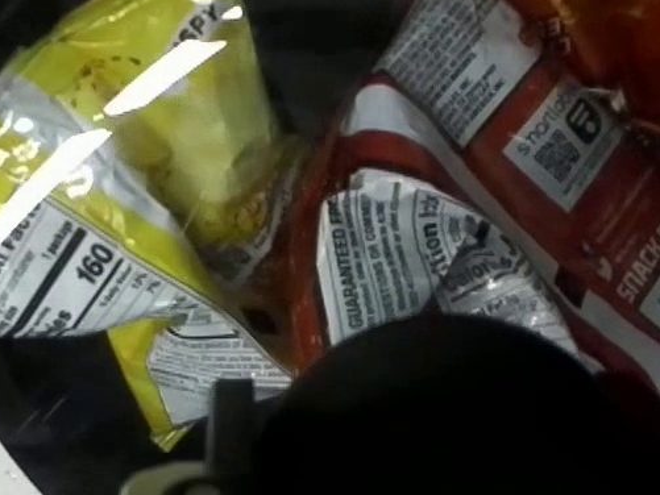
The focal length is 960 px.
For this image, is the spot at pixel (569, 238) less than 400 mm away from the camera? Write 1 for yes and 0 for no. 1
How far away does the spot at pixel (164, 123) sit from the point where this was shot? 221 mm.
Any idea how far the spot at pixel (291, 350) is from the spot at pixel (652, 310)? 93 mm.
